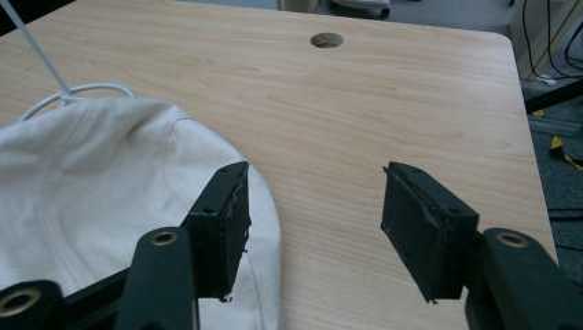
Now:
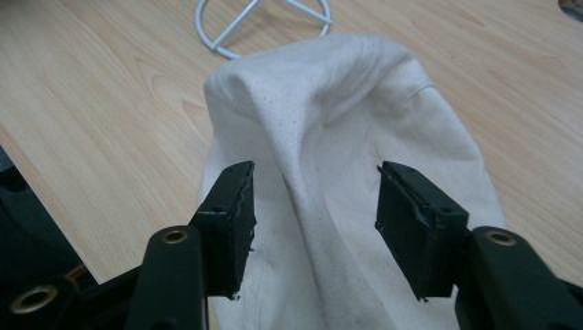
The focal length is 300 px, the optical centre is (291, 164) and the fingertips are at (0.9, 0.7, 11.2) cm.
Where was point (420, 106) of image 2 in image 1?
[179, 135]
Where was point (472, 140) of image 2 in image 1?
[234, 150]
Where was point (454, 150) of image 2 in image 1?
[217, 157]
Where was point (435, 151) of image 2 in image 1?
[208, 165]
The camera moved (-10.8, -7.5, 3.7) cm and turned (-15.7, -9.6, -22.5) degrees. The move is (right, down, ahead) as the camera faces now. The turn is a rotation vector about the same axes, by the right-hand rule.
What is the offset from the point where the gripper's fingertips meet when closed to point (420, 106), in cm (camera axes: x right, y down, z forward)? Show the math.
Match in image 1: (179, 135)
Lens distortion: small
Without the rotation = (179, 135) rotated by (15.7, 9.6, 22.5) degrees = (262, 19)
Shift in x = 262 − 420 = -158 px
Pixels from centre = 262 − 291 = -29 px
Depth = (focal length × move right − pixels from centre × move ahead) ÷ shift = (300 × (-10.8) − (-29) × 3.7) ÷ (-158) = (-3240 − (-107.3)) ÷ (-158) = -3132.7 ÷ (-158) = 19.8 cm
Right of the camera = (x − centre x) × depth ÷ focal length = (420 − 291) × 19.8 ÷ 300 = 8.5 cm
Down from the camera = (y − centre y) × depth ÷ focal length = (106 − 164) × 19.8 ÷ 300 = -3.8 cm
Offset = (right, down, depth) − fingertips = (8.5, -3.8, 19.8) − (0.9, 0.7, 11.2) = (7.6, -4.5, 8.6) cm
Would the fingertips close on that exact spot? no
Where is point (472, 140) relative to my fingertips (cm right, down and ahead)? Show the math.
Match in image 1: (234, 150)
Lens distortion: small
Without the rotation = (234, 150) rotated by (15.7, 9.6, 22.5) degrees = (309, 55)
Shift in x = 309 − 472 = -163 px
Pixels from centre = 309 − 291 = 18 px
Depth = (focal length × move right − pixels from centre × move ahead) ÷ shift = (300 × (-10.8) − 18 × 3.7) ÷ (-163) = (-3240 − 66.6) ÷ (-163) = -3306.6 ÷ (-163) = 20.3 cm
Right of the camera ≈ 12.4 cm
Down from the camera ≈ -1.6 cm
Offset = (right, down, depth) − fingertips = (12.4, -1.6, 20.3) − (0.9, 0.7, 11.2) = (11.5, -2.3, 9.1) cm
Would the fingertips close on that exact spot? no
